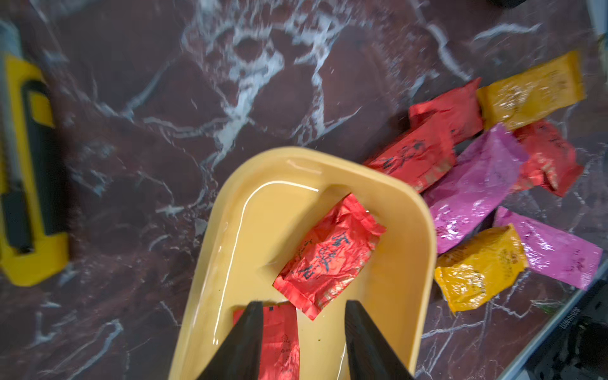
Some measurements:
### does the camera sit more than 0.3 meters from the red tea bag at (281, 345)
No

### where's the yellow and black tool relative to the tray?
The yellow and black tool is on the table to the left of the tray.

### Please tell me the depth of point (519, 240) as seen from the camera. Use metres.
0.245 meters

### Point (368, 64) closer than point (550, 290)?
Yes

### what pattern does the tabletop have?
dark marble with pale veins

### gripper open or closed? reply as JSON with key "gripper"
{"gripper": "open"}

